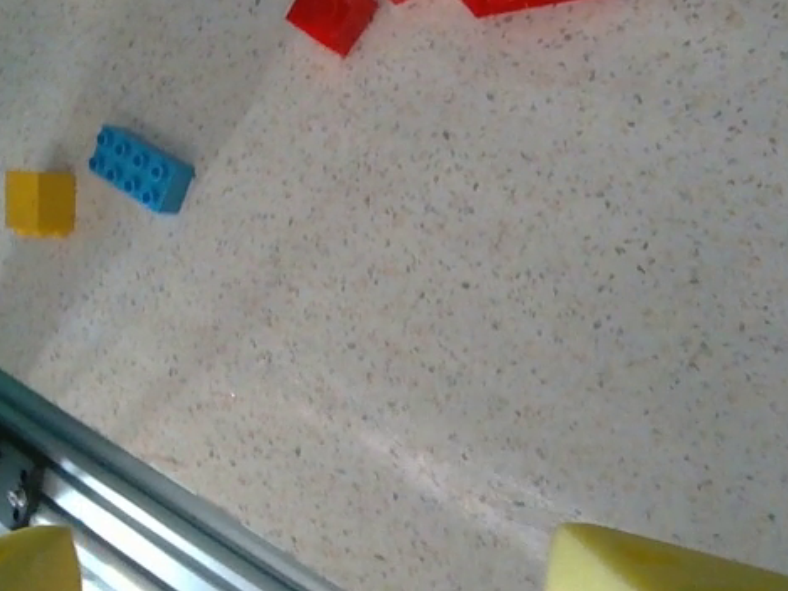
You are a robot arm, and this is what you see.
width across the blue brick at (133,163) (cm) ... 3.4
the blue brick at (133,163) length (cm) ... 6.4
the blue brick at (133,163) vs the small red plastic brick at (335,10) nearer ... small red plastic brick
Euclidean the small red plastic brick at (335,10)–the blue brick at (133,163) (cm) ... 14.8
